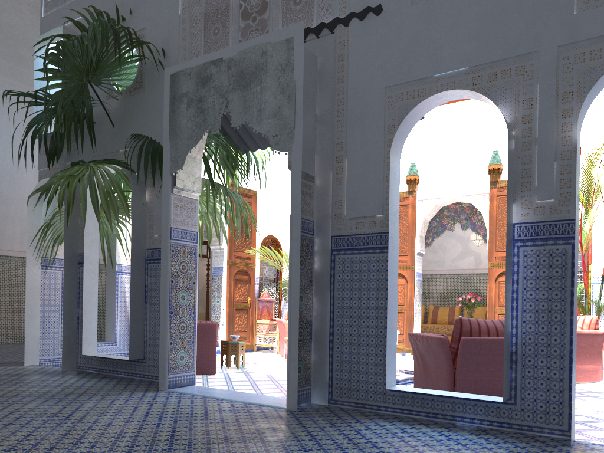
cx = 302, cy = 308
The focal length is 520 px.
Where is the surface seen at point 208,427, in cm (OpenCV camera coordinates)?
(-49, 62, 269)

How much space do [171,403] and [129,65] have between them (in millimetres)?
3365

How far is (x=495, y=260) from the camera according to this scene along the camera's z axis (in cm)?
718

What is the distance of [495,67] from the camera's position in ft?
9.21

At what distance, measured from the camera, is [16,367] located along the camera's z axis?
4986 millimetres

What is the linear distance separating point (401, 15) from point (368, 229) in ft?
4.23

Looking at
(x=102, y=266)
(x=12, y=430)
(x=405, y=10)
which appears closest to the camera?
(x=12, y=430)

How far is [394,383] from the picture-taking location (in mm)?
3089

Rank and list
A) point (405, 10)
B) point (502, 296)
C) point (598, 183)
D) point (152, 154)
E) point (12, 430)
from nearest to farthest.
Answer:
point (12, 430), point (405, 10), point (152, 154), point (598, 183), point (502, 296)

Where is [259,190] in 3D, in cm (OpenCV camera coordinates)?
(-69, -190, 833)

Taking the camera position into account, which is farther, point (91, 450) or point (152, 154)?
point (152, 154)

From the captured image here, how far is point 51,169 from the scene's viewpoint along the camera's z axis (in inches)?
204

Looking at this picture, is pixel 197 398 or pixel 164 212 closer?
pixel 197 398

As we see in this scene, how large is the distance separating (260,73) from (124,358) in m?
2.53

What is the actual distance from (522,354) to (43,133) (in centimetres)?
492

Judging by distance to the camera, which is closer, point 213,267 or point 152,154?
point 152,154

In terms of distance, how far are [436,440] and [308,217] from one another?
1630 mm

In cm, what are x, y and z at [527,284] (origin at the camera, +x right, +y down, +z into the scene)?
(118, -13, 271)

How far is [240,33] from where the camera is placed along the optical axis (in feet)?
12.5

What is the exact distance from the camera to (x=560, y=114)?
8.62 feet

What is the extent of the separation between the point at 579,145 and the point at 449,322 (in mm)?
7316

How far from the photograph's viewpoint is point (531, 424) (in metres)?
2.69

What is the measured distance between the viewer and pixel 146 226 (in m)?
4.38
